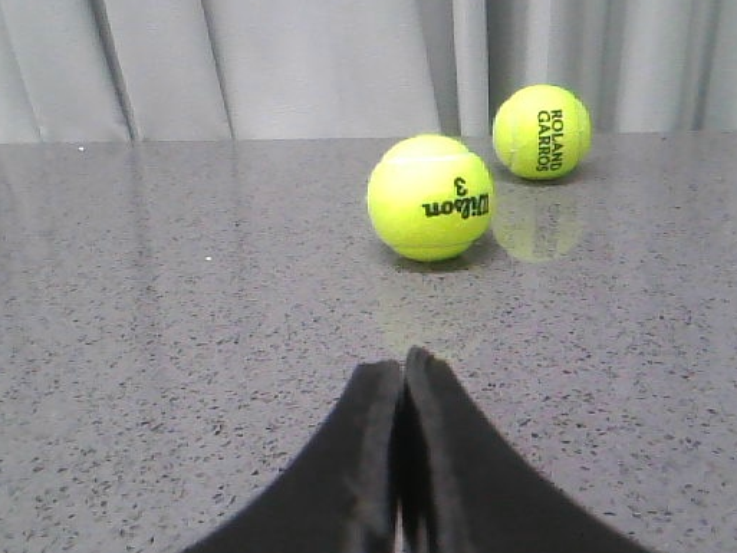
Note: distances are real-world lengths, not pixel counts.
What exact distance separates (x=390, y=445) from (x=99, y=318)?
0.296m

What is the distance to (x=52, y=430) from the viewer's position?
275 millimetres

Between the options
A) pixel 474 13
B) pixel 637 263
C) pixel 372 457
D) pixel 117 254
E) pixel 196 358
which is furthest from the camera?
pixel 474 13

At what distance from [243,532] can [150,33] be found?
2.120 feet

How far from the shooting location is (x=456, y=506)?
0.245 feet

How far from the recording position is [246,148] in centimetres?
65.5

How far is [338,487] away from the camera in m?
0.079

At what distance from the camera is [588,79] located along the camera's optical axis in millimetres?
637

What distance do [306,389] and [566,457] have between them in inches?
4.11

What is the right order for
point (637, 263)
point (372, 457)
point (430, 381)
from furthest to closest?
point (637, 263), point (430, 381), point (372, 457)

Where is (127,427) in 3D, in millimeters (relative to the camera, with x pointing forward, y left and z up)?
(273, 90, -56)

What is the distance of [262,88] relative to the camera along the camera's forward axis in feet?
2.166

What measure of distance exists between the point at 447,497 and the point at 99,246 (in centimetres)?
41.3

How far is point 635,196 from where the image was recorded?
0.470m

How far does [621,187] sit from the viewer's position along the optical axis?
488 mm

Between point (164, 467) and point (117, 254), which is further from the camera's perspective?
point (117, 254)

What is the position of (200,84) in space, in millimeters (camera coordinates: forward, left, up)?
(660, 157, 180)

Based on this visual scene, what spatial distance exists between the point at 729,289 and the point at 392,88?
1.254 ft

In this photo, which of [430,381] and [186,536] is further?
[186,536]

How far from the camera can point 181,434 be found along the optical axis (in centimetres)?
26.6

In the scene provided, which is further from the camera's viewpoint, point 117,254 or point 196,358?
point 117,254

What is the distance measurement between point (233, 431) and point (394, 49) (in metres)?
0.449

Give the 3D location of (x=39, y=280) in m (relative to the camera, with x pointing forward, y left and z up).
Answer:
(0.405, 0.183, -0.002)
